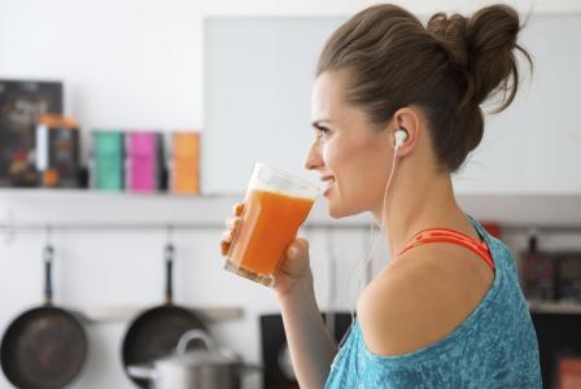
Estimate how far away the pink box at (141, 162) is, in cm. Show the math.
Edges: (141, 131), (141, 192)
True size ≈ 19.6 cm
Size in the image = 192 - 131 = 61 px
Focal length ≈ 840 px
Depth = focal length · true size / size in the image = 840 · 19.6 / 61 = 269.9 cm
